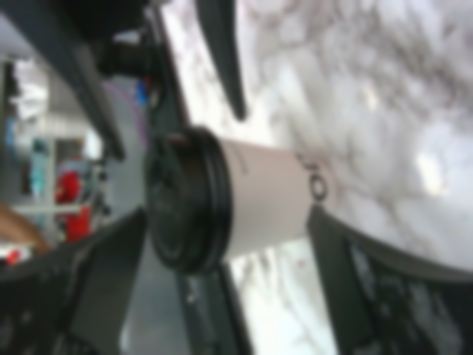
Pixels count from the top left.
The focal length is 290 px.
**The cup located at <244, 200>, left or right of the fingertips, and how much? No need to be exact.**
right 1cm

